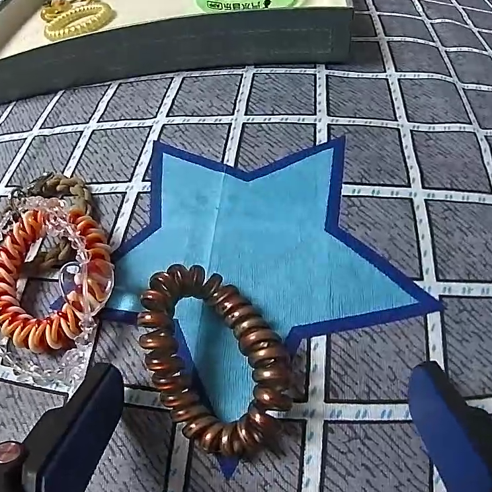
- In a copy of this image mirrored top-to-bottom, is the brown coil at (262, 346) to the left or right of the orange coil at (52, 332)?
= right
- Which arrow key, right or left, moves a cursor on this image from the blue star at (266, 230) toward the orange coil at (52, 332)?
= left
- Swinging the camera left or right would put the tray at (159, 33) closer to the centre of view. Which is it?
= left
